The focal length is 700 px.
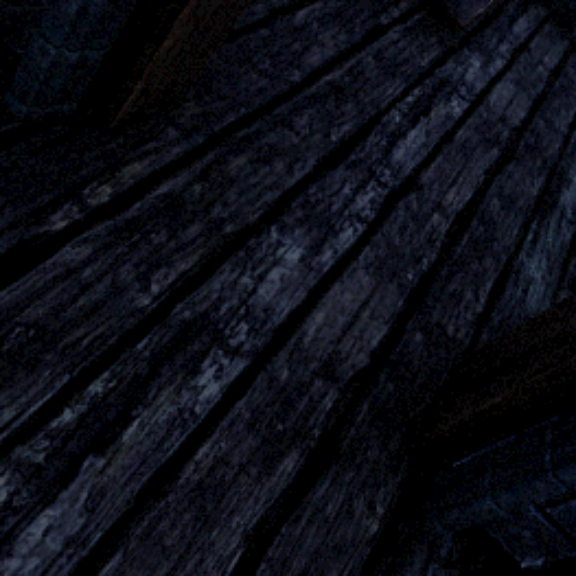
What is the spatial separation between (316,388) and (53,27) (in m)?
0.98

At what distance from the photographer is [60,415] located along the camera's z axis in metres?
1.37

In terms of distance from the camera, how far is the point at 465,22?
3.40 metres

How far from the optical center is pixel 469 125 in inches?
120

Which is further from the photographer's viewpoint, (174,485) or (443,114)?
(443,114)

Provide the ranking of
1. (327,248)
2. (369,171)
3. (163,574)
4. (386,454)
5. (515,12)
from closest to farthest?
1. (163,574)
2. (386,454)
3. (327,248)
4. (369,171)
5. (515,12)

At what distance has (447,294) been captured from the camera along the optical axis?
231cm

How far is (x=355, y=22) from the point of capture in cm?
289

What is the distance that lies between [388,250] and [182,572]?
1.24 metres

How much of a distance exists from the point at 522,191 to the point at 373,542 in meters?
1.94

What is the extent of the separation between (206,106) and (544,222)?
168 centimetres

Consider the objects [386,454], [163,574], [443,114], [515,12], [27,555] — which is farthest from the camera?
[515,12]

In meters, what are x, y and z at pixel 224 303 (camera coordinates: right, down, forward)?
(-0.15, 0.04, 1.74)

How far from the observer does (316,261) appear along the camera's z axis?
2013 mm

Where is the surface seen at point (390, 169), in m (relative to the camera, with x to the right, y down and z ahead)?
(0.38, -0.42, 2.49)

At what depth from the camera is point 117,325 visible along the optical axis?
154 centimetres

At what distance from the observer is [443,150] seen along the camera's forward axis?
2.80 m

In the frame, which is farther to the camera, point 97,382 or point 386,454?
point 386,454

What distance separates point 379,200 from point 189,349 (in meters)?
1.01

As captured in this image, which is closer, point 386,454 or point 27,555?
point 27,555

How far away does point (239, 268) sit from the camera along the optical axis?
1.83m

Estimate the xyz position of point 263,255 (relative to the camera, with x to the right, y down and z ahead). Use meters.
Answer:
(-0.06, -0.08, 1.90)

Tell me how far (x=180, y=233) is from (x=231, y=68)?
717 millimetres
